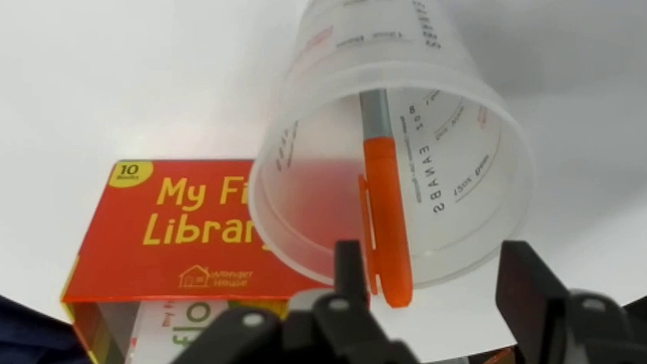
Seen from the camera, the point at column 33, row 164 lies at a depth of 13 inches.
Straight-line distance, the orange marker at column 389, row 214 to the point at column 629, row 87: 7 inches.
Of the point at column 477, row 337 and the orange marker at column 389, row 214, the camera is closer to the orange marker at column 389, row 214.
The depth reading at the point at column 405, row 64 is 7 inches.
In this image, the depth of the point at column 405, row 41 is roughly 7 inches.
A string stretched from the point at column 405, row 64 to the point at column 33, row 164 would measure 10 inches.
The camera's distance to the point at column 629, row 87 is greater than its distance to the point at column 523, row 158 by 5 inches.
